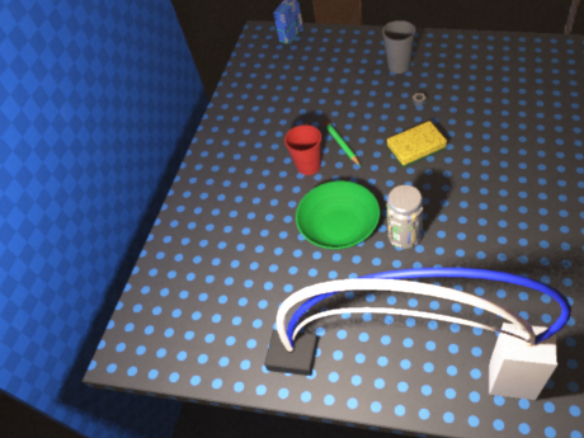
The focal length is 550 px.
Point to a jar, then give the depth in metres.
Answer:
(404, 216), 0.889 metres

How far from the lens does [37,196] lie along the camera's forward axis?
42.81 inches

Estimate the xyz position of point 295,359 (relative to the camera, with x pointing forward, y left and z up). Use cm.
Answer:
(85.0, -0.7, -21.8)

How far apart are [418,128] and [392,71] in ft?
0.709

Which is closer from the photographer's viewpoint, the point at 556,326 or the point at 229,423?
the point at 556,326

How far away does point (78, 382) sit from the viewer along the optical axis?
4.119 feet

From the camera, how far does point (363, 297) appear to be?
924mm

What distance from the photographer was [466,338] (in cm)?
84.9

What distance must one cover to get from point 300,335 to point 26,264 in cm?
54.8

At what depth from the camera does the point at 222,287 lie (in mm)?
984

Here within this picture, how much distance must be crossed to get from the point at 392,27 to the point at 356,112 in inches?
8.41

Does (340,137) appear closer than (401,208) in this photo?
No

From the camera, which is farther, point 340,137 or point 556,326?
point 340,137

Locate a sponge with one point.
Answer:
(417,144)

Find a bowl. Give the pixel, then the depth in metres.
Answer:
[337, 215], 1.031 metres

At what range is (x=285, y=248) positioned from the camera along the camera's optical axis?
101.1 centimetres

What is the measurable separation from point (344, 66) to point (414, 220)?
1.760 ft

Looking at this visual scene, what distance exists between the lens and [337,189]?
3.399ft

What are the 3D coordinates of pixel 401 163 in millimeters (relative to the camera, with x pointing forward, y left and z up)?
(1071, -219, 112)

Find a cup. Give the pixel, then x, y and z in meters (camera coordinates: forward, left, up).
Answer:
(399, 48), at (1.180, -0.235, 0.372)

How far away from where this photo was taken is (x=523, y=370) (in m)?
0.693
